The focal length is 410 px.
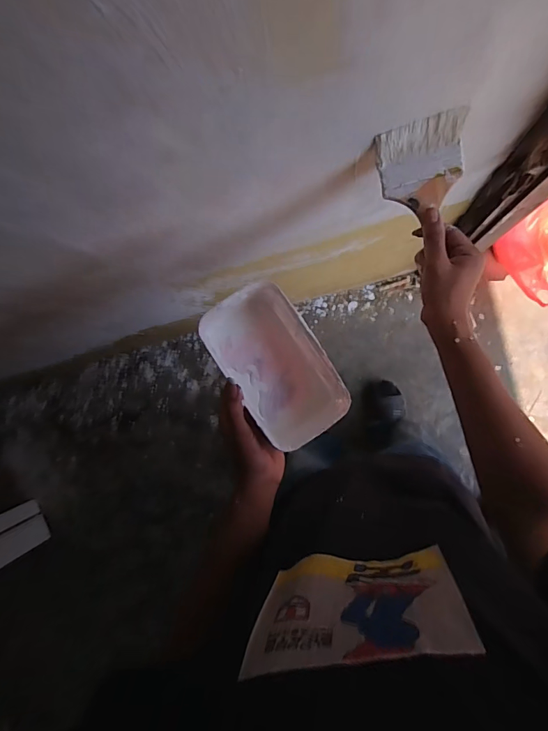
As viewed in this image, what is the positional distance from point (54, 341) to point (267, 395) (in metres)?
0.74

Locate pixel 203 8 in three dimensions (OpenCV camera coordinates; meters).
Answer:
(-0.044, -0.224, 0.256)

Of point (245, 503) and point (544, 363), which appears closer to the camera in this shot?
point (245, 503)

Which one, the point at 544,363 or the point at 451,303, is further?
the point at 544,363

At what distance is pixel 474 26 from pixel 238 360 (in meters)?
0.39

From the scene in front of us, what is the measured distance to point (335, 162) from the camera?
0.51 m

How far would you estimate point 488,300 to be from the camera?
1.39 metres

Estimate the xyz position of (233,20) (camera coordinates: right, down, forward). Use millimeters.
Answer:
(-27, -228, 270)

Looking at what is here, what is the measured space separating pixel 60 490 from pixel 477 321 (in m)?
1.69

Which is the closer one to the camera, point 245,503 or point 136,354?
point 245,503

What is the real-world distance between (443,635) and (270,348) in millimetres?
358

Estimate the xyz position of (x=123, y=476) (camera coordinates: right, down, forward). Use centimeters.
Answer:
(-60.2, 44.6, 163.3)

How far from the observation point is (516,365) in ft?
4.50

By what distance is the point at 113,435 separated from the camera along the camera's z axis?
1628 millimetres

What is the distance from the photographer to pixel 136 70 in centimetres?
29.5

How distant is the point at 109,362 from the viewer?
1.58m

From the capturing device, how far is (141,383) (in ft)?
5.17

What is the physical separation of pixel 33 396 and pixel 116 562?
703 mm

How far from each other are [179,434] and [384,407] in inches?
29.45

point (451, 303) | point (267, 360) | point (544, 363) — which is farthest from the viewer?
point (544, 363)

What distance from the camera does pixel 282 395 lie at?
52.9cm

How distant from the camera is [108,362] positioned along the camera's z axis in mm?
1578

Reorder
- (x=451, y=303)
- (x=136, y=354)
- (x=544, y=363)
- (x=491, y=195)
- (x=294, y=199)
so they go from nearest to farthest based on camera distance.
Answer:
(x=451, y=303) → (x=294, y=199) → (x=491, y=195) → (x=544, y=363) → (x=136, y=354)
